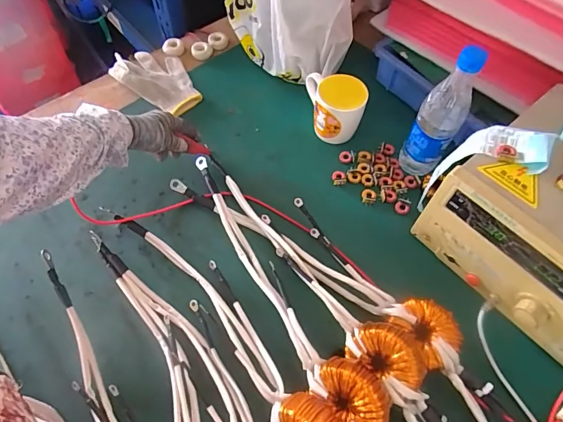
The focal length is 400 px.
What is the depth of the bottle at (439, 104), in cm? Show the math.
Edges: (483, 48), (405, 171)
True span ≈ 21.9 cm
Span in the image = √((483 - 405)² + (171 - 48)²) = 146 px
Depth = focal length · true span / span in the image = 400 · 21.9 / 146 = 60.0 cm
